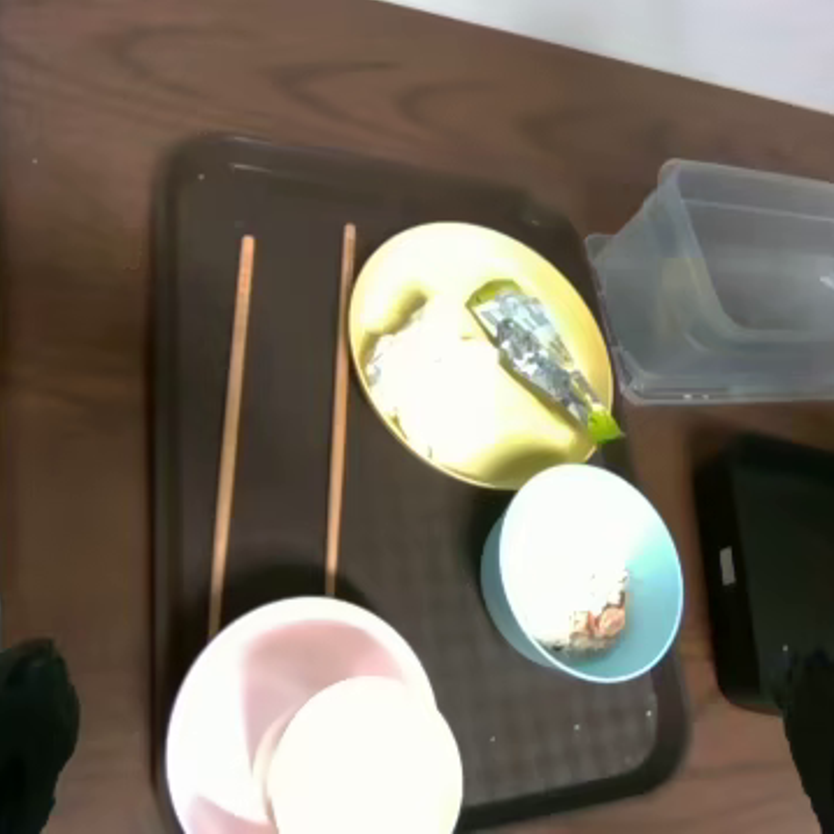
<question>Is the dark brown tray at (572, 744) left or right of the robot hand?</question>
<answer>Right.</answer>
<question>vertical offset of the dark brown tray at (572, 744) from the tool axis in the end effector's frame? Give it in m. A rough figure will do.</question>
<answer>Move 0.28 m down.</answer>
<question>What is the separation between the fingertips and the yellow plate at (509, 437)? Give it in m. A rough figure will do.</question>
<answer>Something like 0.38 m.</answer>
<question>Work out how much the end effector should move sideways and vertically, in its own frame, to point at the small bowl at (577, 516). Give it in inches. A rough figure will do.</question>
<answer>The sideways and vertical offset from the gripper's axis to the small bowl at (577, 516) is 4 in right and 7 in down.</answer>
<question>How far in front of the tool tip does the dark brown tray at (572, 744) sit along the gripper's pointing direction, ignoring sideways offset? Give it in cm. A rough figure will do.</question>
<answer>Still 23 cm.</answer>
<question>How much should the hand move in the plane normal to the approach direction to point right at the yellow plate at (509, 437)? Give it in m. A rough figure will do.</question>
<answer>The gripper should go 0.05 m right and 0.15 m down.</answer>
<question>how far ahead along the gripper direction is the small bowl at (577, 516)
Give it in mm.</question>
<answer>About 315 mm.</answer>
